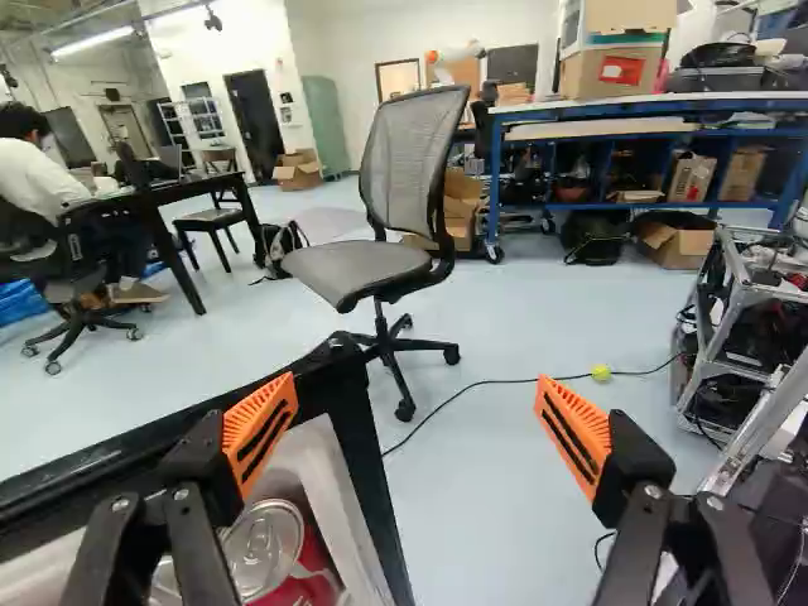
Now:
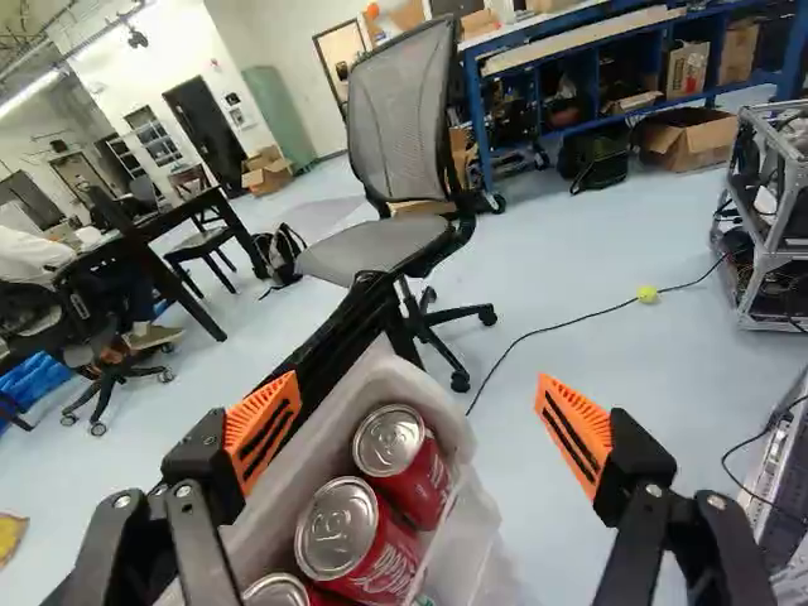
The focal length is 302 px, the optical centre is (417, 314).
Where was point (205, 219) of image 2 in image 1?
[223, 198]
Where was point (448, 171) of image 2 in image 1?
[437, 214]
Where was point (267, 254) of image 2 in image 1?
[269, 245]
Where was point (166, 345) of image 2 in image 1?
[145, 305]
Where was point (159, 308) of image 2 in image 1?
[151, 269]
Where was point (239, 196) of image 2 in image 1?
[266, 185]
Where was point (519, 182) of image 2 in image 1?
[522, 240]
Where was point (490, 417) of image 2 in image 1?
[422, 451]
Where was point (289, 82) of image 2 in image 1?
[343, 97]
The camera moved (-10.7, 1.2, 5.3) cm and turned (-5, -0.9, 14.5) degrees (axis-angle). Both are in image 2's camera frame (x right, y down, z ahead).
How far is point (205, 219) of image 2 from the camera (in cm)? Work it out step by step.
In image 1: (223, 198)
Lens distortion: small
Without the rotation = (223, 198) rotated by (5, 0.9, -14.5) degrees = (197, 222)
Disparity in x = 197 - 205 = -8 px, too small to triangulate
Depth by eye ~ 276.9 cm
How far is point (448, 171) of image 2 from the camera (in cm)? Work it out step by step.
In image 1: (437, 214)
Lens distortion: small
Without the rotation = (437, 214) rotated by (5, 0.9, -14.5) degrees = (413, 181)
Disparity in x = 413 - 448 = -35 px
Pixels from centre = 413 - 417 = -4 px
Depth = (focal length * move right - pixels from centre * move ahead) / disparity = (302 * (-10.7) - (-4) * 5.3) / (-35) = (-3231.4 - (-21.2)) / (-35) = -3210.2 / (-35) = 91.7 cm
